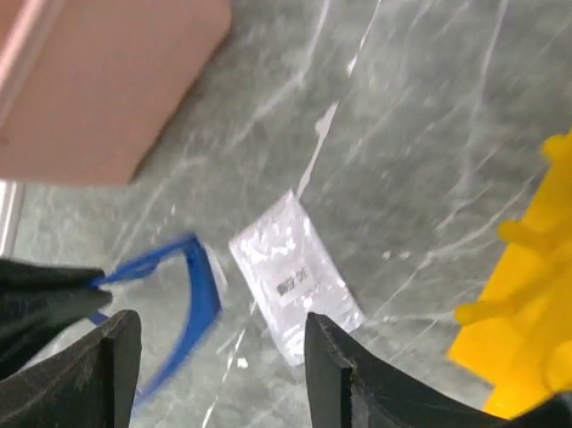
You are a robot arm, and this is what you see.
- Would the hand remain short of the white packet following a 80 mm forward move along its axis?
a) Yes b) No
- a) Yes
